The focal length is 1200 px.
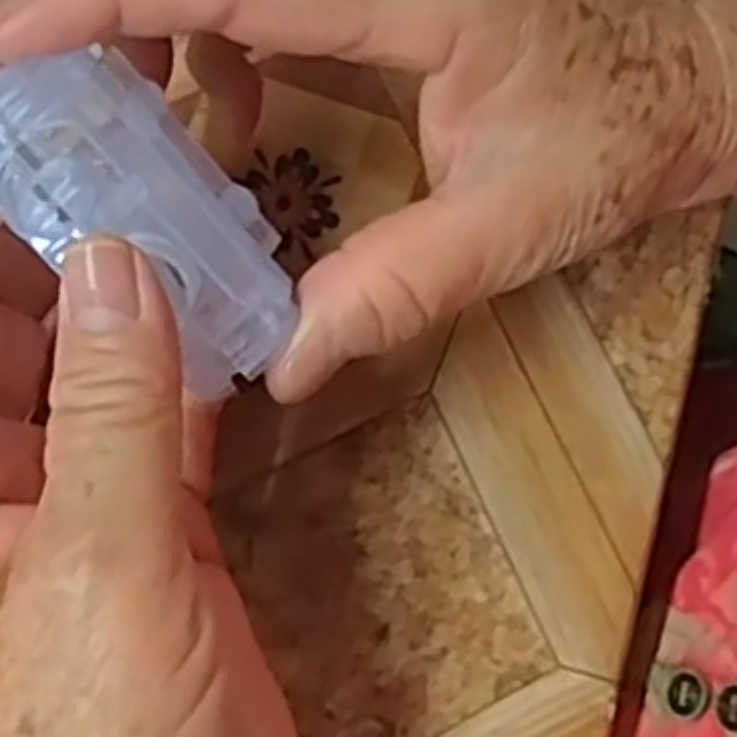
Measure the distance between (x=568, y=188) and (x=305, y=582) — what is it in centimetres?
10.4

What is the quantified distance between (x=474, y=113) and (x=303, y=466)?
9.3 centimetres

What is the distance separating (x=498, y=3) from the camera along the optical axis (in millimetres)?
215

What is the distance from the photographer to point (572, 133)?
23.0 centimetres

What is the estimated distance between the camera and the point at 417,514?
0.278m

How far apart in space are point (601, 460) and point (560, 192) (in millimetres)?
79

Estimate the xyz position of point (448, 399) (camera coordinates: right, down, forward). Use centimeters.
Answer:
(1.8, 0.7, 28.7)

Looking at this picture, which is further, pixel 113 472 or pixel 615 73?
pixel 615 73

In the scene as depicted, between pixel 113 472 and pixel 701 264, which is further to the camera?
pixel 701 264

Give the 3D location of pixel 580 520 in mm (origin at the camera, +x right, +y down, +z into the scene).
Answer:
(47, 34, 283)

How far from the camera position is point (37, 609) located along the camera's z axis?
0.567 feet

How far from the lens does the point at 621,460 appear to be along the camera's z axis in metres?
0.288

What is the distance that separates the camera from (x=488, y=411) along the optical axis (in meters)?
0.287

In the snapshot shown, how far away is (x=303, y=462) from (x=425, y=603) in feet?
0.134

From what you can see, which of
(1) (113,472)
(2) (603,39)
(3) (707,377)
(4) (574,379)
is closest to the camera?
(1) (113,472)

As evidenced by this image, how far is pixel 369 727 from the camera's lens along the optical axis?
0.265 metres

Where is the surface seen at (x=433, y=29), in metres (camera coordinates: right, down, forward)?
(0.012, -0.060, 0.212)

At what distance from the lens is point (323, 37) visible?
0.208 m

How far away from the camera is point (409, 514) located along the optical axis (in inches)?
10.93

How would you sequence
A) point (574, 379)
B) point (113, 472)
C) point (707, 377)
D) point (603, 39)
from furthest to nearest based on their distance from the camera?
1. point (707, 377)
2. point (574, 379)
3. point (603, 39)
4. point (113, 472)

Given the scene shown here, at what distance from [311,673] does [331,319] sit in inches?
3.45

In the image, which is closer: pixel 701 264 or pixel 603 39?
pixel 603 39

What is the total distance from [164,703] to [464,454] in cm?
12.4
